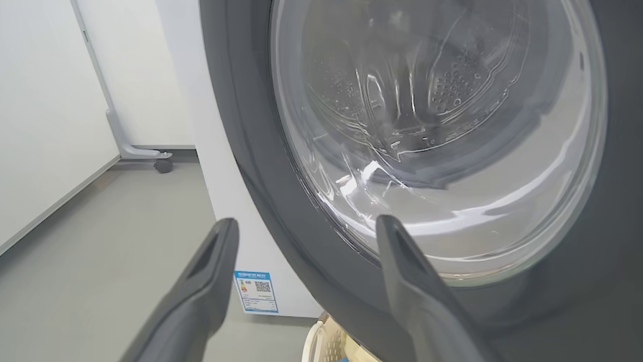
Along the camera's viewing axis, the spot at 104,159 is 1.189 meters out.
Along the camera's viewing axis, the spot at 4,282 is 0.807 meters out.
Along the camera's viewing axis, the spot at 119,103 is 1.207 meters out.
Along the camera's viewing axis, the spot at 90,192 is 1.179 meters out.
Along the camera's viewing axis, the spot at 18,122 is 0.876 meters out.
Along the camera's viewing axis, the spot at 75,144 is 1.069 meters out.
